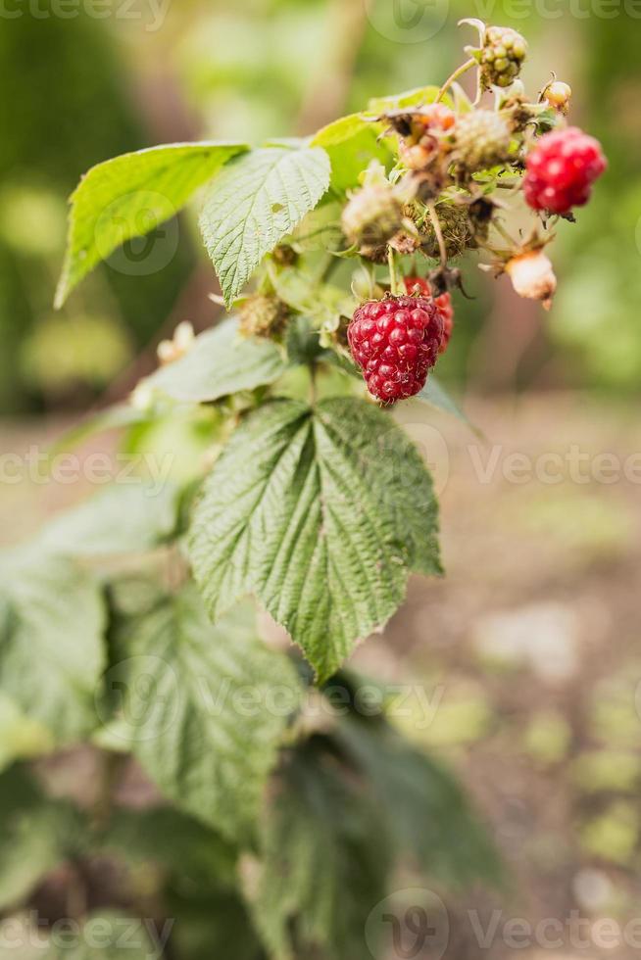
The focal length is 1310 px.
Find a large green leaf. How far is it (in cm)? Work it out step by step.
Location: (317, 523)
Opposite edges: (293, 639), (346, 398)
Apparent size = sqrt((346 - 293)**2 + (639 - 398)**2) = 247 px
True size ~ 5.4 cm
Distance = focal length * true size / apparent size = 1310 * 5.4 / 247 = 28.6 cm
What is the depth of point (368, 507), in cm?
28.5
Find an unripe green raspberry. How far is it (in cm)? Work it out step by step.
Location: (372, 216)
Opposite edges: (354, 243), (391, 185)
Apparent size = sqrt((391 - 354)**2 + (243 - 185)**2) = 69 px
True size ~ 1.2 cm
Distance = focal length * true size / apparent size = 1310 * 1.2 / 69 = 22.8 cm
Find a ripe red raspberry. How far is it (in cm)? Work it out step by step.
Location: (395, 345)
Opposite edges: (386, 403), (404, 297)
Apparent size = sqrt((404 - 386)**2 + (403 - 297)**2) = 108 px
True size ~ 2.0 cm
Distance = focal length * true size / apparent size = 1310 * 2.0 / 108 = 24.3 cm
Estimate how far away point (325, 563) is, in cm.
28.1
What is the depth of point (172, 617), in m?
0.351
